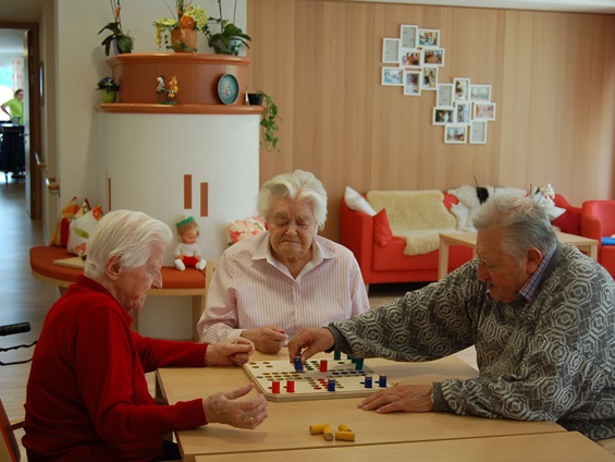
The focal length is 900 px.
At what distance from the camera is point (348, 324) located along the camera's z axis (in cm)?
277

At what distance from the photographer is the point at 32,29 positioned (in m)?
11.0

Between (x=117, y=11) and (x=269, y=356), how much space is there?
3.90m

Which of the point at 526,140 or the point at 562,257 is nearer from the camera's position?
the point at 562,257

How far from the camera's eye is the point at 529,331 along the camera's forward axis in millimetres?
2435

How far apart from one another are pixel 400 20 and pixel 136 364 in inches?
257

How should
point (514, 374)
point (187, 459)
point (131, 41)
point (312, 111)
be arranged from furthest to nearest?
point (312, 111) → point (131, 41) → point (514, 374) → point (187, 459)

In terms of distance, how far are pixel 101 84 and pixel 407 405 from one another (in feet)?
14.3

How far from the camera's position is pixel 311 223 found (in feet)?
10.3

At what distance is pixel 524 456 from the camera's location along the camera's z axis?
2037mm

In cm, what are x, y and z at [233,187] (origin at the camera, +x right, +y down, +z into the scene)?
(-48, -28, 581)

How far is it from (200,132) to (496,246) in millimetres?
3538

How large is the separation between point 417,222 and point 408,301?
544 centimetres

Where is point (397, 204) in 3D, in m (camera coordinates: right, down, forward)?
(0.83, -0.24, 8.21)

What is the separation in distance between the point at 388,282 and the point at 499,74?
7.74 ft

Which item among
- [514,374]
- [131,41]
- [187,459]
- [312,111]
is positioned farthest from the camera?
[312,111]

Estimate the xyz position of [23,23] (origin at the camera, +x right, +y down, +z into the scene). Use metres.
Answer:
(-3.50, -2.55, 11.07)

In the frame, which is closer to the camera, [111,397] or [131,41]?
[111,397]

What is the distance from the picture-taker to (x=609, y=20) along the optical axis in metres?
9.06

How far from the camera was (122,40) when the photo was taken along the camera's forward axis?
6020 millimetres

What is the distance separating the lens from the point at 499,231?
2423mm

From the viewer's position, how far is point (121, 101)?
5961 millimetres

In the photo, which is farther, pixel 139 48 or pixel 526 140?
pixel 526 140
